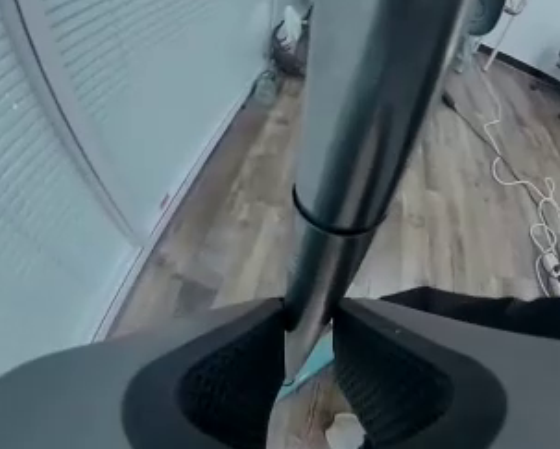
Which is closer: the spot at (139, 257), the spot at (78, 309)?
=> spot at (78, 309)
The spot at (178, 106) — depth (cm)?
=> 67.4
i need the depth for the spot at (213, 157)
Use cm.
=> 91.8
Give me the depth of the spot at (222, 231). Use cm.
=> 79.4
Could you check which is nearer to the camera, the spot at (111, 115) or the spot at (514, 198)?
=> spot at (111, 115)
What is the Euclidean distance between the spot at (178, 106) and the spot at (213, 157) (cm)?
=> 26.2
